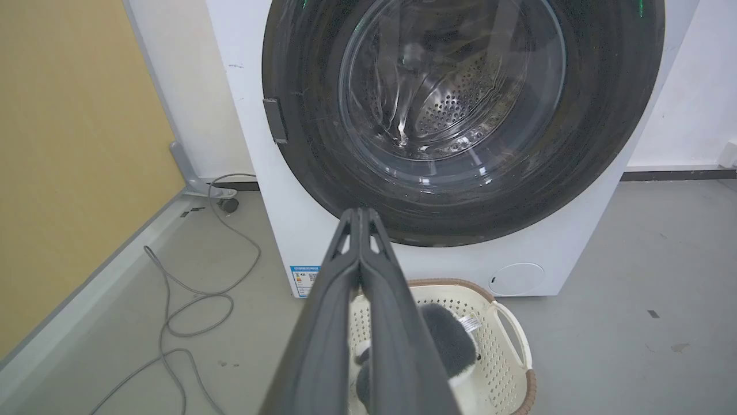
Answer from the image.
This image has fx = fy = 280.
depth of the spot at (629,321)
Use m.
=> 0.614 m.
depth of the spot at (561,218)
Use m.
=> 0.517 m.
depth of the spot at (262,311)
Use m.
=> 0.713 m.
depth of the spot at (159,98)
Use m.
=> 0.972 m.
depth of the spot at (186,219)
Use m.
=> 1.089 m.
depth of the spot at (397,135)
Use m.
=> 0.485 m.
